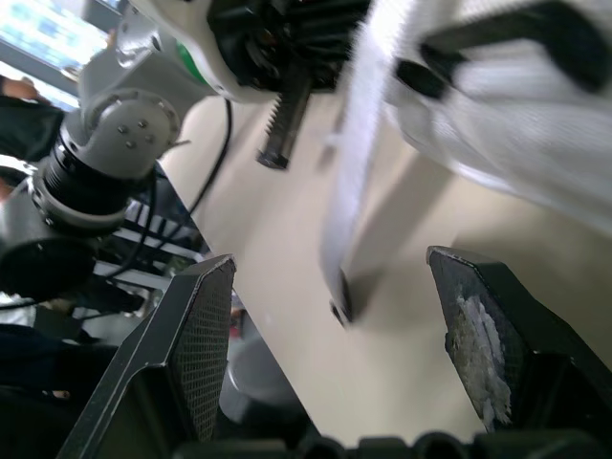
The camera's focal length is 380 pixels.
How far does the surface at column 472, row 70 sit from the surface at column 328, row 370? 0.102 meters
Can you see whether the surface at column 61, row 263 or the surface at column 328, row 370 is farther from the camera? The surface at column 61, row 263
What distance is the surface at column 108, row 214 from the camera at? 0.259 meters
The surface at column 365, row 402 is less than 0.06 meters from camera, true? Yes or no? No
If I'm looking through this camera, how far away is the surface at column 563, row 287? 0.082 meters
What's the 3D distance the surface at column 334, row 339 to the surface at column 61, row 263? 0.227 meters
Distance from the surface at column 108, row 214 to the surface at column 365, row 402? 0.225 meters
